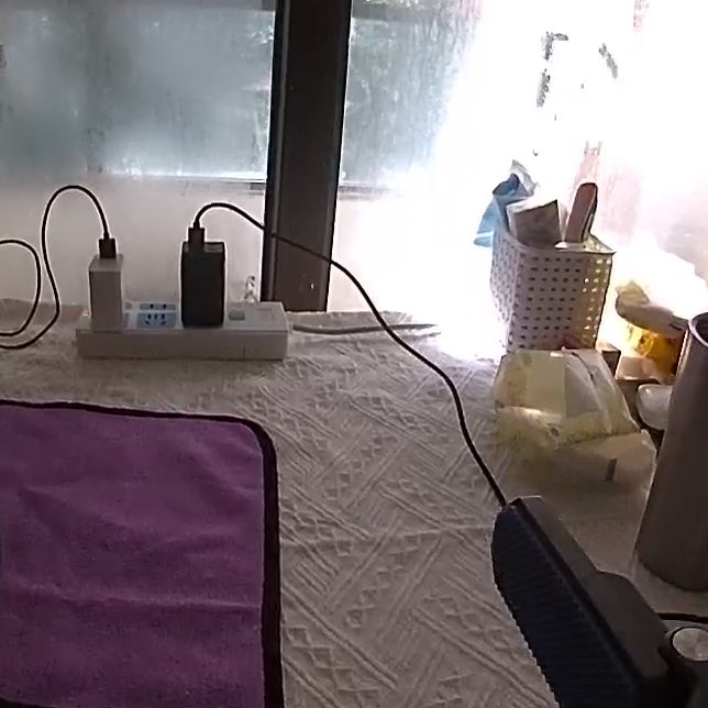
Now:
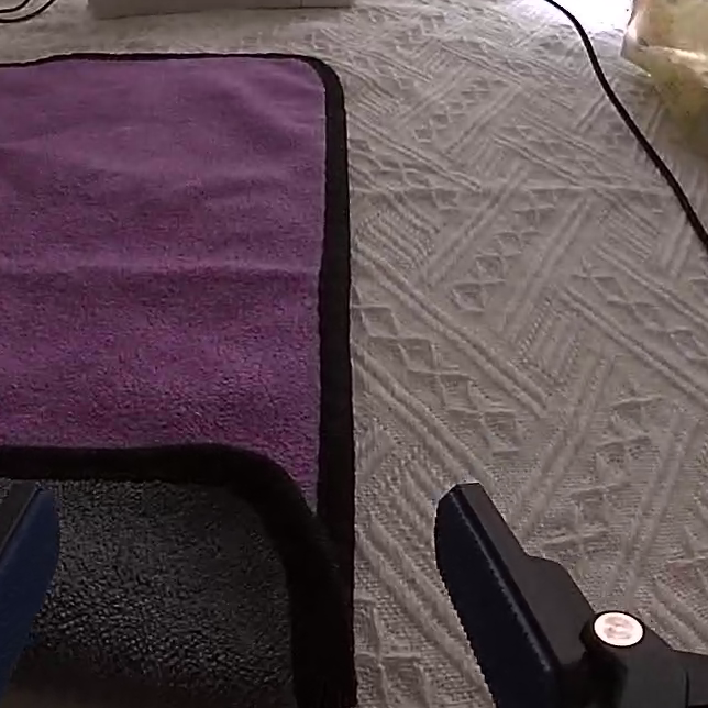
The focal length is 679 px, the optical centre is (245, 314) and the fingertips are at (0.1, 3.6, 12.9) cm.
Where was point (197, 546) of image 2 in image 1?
out of view
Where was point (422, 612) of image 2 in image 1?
out of view
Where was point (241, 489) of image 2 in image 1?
out of view
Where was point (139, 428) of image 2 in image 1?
[161, 702]
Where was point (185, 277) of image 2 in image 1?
[179, 610]
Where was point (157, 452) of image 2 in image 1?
out of view
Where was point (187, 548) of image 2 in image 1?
out of view
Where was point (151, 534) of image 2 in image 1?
out of view
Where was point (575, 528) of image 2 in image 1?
out of view
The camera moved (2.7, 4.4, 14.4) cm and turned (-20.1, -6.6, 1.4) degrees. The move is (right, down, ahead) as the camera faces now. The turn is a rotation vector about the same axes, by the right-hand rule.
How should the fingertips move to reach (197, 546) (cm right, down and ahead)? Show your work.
Match in image 1: out of view, so can't triangulate
Estimated depth ≈ 13.9 cm
Right of the camera ≈ -1.0 cm
Down from the camera ≈ 5.0 cm
Offset = (right, down, depth) - fingertips = (-1.0, 5.0, 13.9) - (0.1, 3.6, 12.9) = (-1.1, 1.4, 1.0) cm
Is that point where the fingertips would close? maybe
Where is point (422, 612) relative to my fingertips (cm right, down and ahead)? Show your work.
Match in image 1: out of view, so can't triangulate
Estimated depth ≈ 13.9 cm
Right of the camera ≈ 4.0 cm
Down from the camera ≈ 6.8 cm
Offset = (right, down, depth) - fingertips = (4.0, 6.8, 13.9) - (0.1, 3.6, 12.9) = (3.9, 3.2, 1.0) cm
Is that point where the fingertips would close? no
